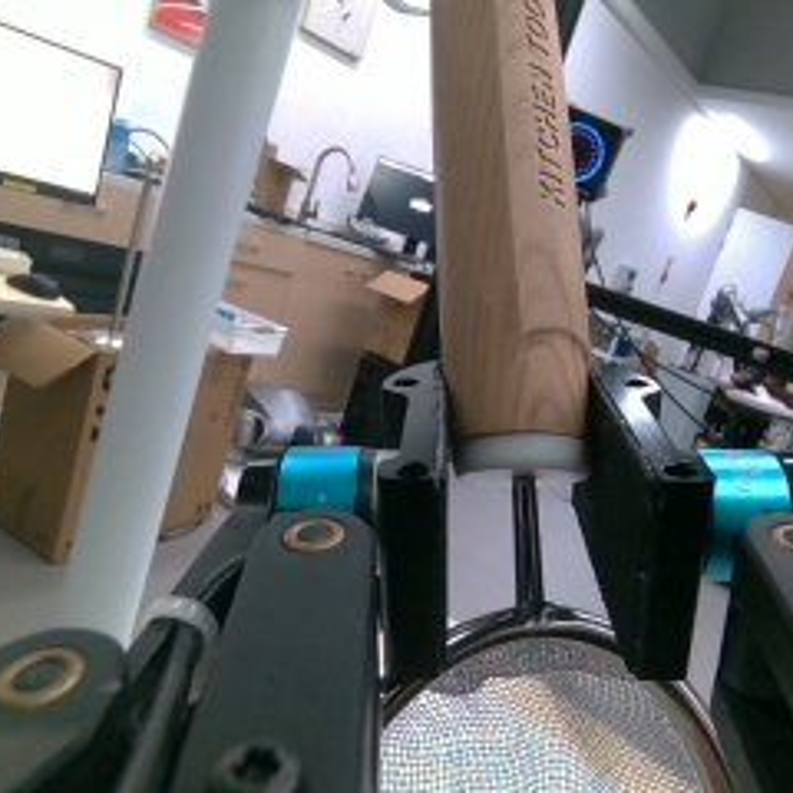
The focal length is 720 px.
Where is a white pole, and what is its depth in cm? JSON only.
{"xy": [239, 64], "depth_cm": 15.5}
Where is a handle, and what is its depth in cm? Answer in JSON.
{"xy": [517, 351], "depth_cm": 10.7}
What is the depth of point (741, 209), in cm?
553.6
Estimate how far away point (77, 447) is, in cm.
155.3
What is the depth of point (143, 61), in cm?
262.4
